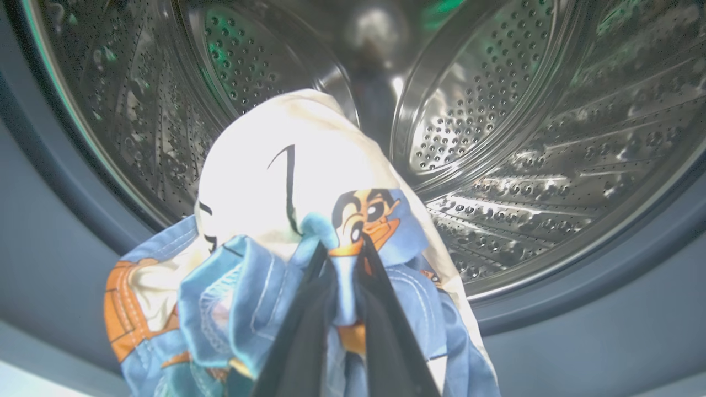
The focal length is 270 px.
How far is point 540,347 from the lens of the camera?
14.4 cm

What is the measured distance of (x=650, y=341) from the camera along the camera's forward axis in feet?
0.361

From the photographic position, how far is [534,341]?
149mm

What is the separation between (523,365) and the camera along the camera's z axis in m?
0.143

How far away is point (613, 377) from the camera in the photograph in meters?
0.113
